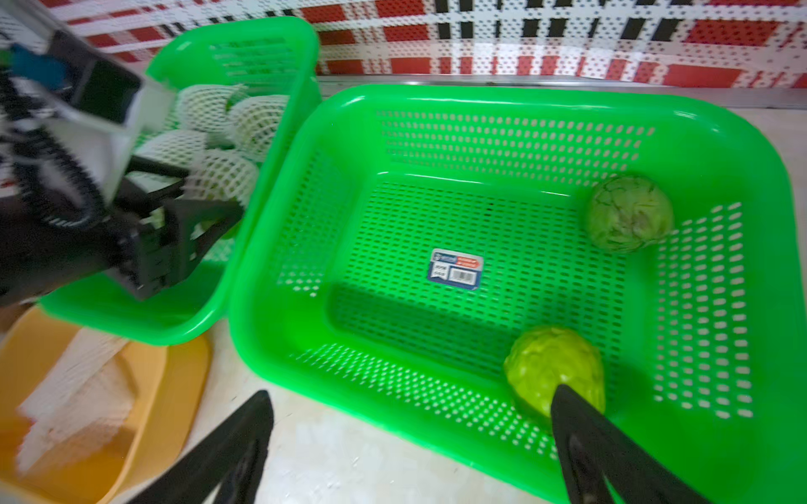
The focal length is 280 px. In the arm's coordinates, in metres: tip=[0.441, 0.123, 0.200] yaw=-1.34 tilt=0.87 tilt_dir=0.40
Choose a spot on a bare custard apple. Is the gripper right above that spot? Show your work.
Bare custard apple: pixel (554, 366)
Spot straight below the gripper: (442, 388)
Gap right in the picture ~ 0.081 m
Gap up in the picture ~ 0.016 m
Picture right, in the arm's axes = (cos(yaw), sin(yaw)) = (cos(-1.34), sin(-1.34)) = (0.229, -0.973)
Picture up, in the arm's axes = (-sin(yaw), cos(yaw)) = (0.973, 0.229)
Move = gap right * picture right + gap up * picture up = 0.081 * (0.229, -0.973) + 0.016 * (0.973, 0.229) = (0.034, -0.075) m
Target = tip + move = (0.441, 0.123) + (0.034, -0.075) = (0.475, 0.048) m
Distance to move = sqrt(0.034**2 + (-0.075)**2) = 0.082 m
Lined up (within 0.02 m)? 0.082 >= 0.02, so no
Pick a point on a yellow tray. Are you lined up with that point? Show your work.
Yellow tray: pixel (183, 392)
Spot straight below the gripper: (442, 388)
Gap right in the picture ~ -0.272 m
Gap up in the picture ~ -0.010 m
Picture right, in the arm's axes = (cos(yaw), sin(yaw)) = (cos(-1.34), sin(-1.34)) = (0.229, -0.973)
Picture up, in the arm's axes = (-sin(yaw), cos(yaw)) = (0.973, 0.229)
Move = gap right * picture right + gap up * picture up = -0.272 * (0.229, -0.973) + (-0.010) * (0.973, 0.229) = (-0.072, 0.262) m
Target = tip + move = (0.441, 0.123) + (-0.072, 0.262) = (0.369, 0.385) m
Distance to move = sqrt((-0.072)**2 + 0.262**2) = 0.272 m
Lined up (within 0.02 m)? 0.272 >= 0.02, so no
